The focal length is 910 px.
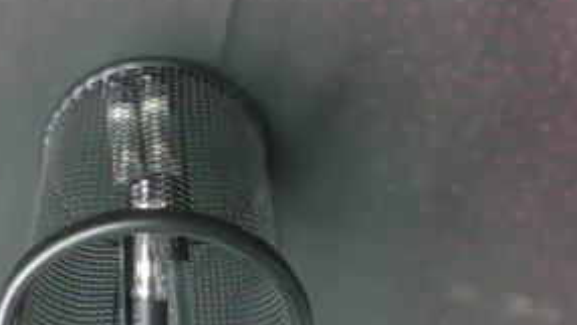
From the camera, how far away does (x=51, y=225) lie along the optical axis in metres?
0.24

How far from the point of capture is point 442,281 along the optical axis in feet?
1.23

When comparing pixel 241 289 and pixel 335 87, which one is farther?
pixel 335 87

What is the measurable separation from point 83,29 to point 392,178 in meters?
0.12

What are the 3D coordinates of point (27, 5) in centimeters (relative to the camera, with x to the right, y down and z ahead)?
(-8.5, -5.1, 29.3)

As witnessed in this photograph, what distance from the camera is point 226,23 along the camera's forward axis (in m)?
0.30

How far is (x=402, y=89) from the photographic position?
1.069 ft

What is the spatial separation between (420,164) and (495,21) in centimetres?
5.7

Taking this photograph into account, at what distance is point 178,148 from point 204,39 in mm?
58

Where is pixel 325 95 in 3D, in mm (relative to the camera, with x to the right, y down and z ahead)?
(13, -23, 323)

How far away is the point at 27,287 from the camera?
0.786 feet

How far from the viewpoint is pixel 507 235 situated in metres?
0.36

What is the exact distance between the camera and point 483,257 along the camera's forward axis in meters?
0.37

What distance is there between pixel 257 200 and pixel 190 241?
0.03m

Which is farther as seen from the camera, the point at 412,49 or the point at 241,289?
the point at 412,49

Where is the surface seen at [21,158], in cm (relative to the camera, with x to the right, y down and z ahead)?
(-9.7, -0.2, 32.2)

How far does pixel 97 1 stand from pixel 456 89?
0.13 metres

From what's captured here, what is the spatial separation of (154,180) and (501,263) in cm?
18.2

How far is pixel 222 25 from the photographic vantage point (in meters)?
0.30

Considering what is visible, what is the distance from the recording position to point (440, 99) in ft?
1.08
